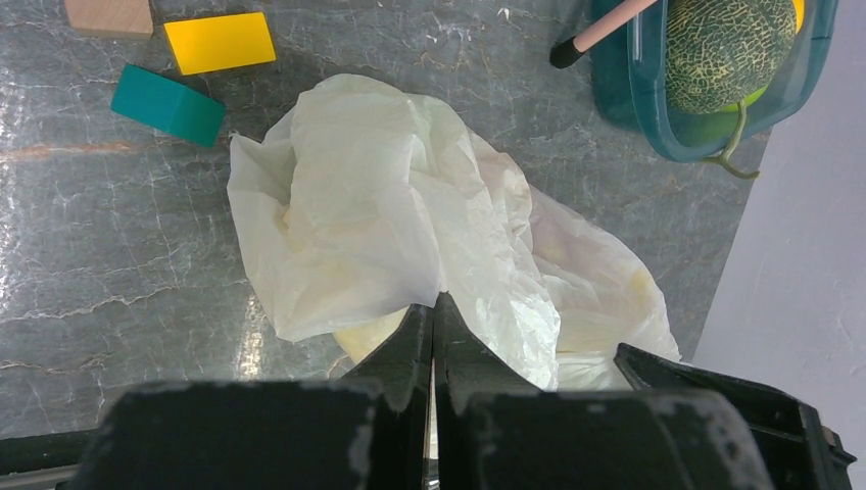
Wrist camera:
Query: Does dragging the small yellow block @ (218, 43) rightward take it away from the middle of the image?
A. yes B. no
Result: B. no
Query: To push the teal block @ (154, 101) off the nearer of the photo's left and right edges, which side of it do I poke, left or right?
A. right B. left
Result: A. right
